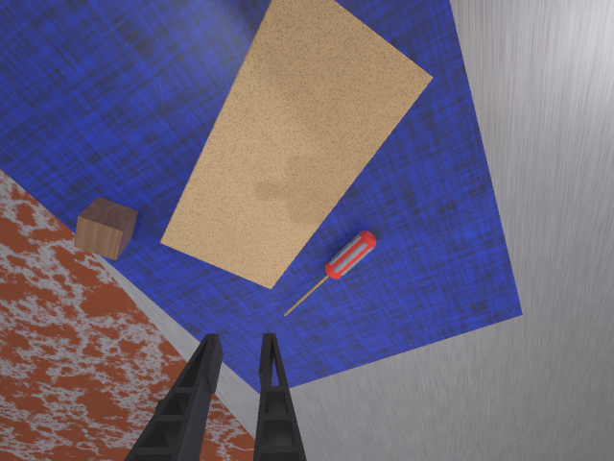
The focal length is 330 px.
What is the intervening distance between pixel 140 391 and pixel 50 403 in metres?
0.550

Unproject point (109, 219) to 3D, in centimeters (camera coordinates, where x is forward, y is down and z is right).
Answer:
(26.0, -0.9, -15.4)

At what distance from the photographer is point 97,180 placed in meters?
0.265

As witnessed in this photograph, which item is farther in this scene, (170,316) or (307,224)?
(170,316)

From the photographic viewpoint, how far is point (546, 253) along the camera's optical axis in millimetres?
317

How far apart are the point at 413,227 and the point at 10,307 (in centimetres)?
182.0

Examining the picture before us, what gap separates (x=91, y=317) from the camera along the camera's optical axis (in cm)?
147.8

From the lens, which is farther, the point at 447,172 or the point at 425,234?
the point at 425,234

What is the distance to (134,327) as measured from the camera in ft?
4.985

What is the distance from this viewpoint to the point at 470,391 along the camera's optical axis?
454 mm

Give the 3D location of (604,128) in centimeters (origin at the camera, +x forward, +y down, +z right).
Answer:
(24.9, -7.7, 22.4)

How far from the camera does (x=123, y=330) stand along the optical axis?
1.533 m

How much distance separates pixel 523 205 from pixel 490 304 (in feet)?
0.407

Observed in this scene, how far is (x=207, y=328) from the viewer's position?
0.370 metres

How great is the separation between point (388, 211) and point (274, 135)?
12.2cm

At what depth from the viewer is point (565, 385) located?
450mm

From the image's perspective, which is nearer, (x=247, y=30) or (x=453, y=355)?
(x=247, y=30)

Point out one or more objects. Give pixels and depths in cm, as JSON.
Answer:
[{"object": "box", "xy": [291, 137], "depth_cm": 22.4}, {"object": "screwdriver", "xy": [344, 259], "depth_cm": 29.5}, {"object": "block", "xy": [105, 228], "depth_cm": 25.3}]
